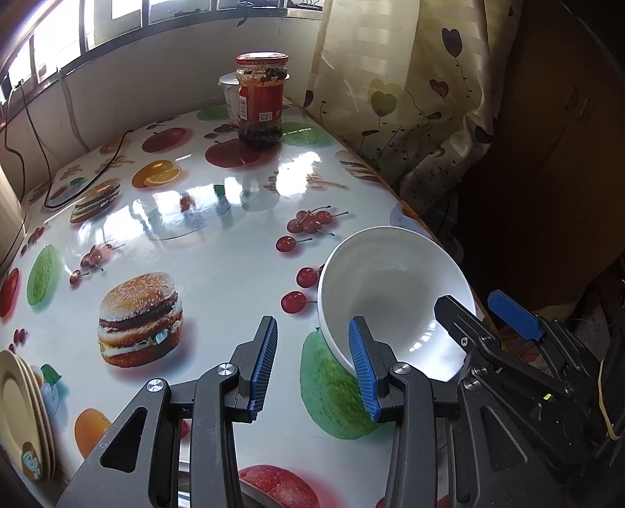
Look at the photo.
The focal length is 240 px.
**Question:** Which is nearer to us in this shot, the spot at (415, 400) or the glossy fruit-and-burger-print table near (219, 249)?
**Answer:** spot at (415, 400)

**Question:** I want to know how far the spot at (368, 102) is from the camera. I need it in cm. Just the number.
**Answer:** 36.9

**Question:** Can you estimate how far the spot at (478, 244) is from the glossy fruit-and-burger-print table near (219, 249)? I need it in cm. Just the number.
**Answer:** 86.8

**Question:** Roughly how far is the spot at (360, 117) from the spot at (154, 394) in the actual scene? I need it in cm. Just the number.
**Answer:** 49.4

